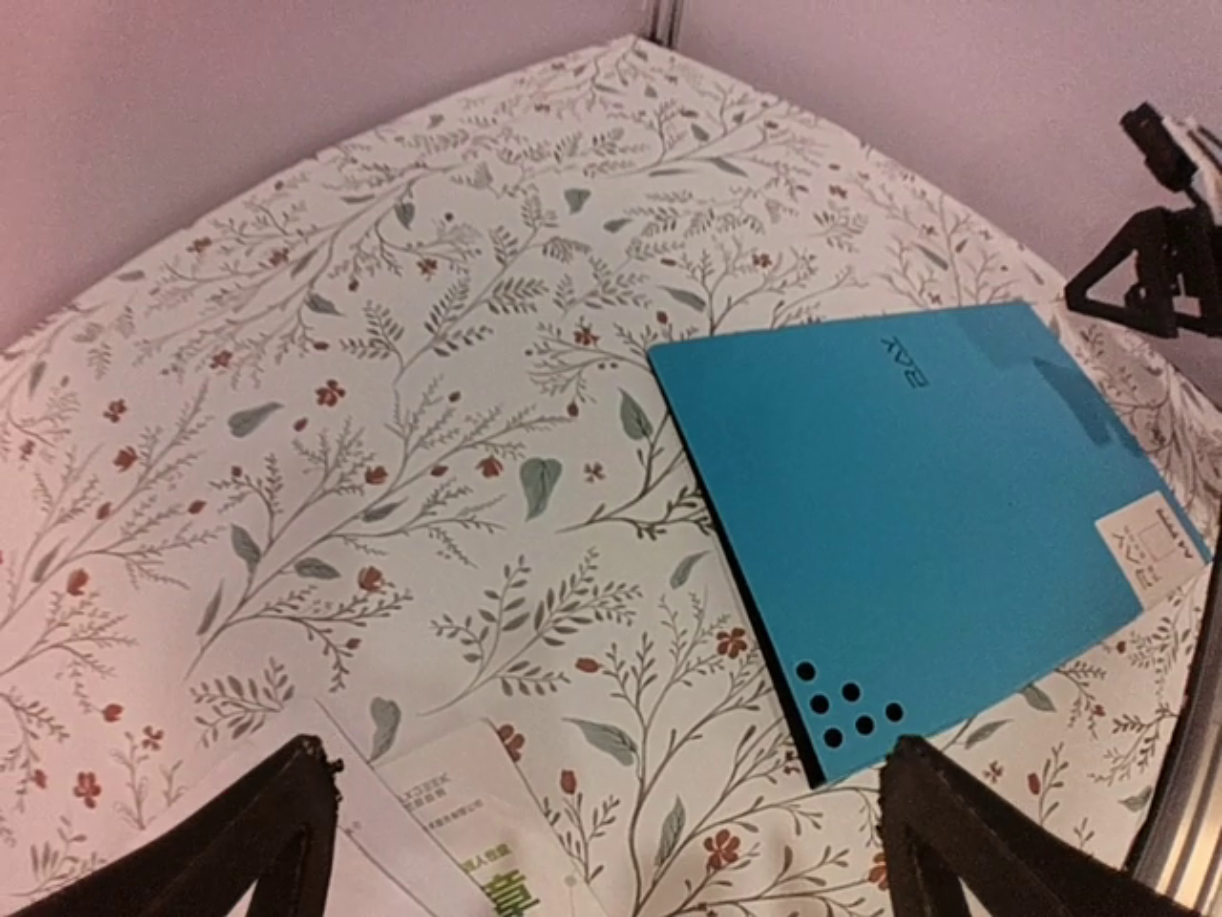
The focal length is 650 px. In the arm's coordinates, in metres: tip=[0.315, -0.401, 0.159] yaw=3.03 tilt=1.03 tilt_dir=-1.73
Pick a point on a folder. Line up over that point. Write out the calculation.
Folder: at (917, 518)
Where the gripper would land: (574, 814)
Error right in the image ≈ 0.162 m
Error up in the image ≈ 0.127 m
Image right, in the arm's axes = (cos(yaw), sin(yaw)) = (cos(3.03), sin(3.03)) = (-0.994, 0.111)
Image up, in the arm's axes = (-sin(yaw), cos(yaw)) = (-0.111, -0.994)
Move = error right · image right + error up · image up = 0.162 · (-0.994, 0.111) + 0.127 · (-0.111, -0.994) = (-0.175, -0.108) m
Target = tip + move = (0.315, -0.401) + (-0.175, -0.108) = (0.140, -0.509) m
Distance to move = √((-0.175)² + (-0.108)²) = 0.206 m
Lined up to begin with (within 0.02 m)? 0.206 ≥ 0.02, so no
